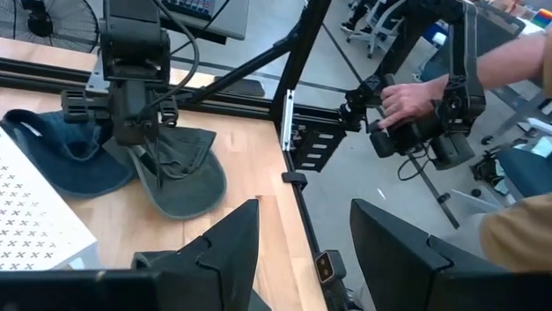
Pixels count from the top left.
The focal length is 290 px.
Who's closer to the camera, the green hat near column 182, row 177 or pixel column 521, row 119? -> green hat near column 182, row 177
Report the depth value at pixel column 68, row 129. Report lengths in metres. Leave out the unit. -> 0.510
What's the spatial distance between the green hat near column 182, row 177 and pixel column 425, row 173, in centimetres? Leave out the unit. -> 229.7
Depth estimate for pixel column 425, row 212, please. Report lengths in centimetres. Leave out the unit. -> 200.5
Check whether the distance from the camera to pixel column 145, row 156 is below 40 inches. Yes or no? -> Yes.
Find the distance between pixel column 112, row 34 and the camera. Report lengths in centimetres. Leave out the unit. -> 34.1
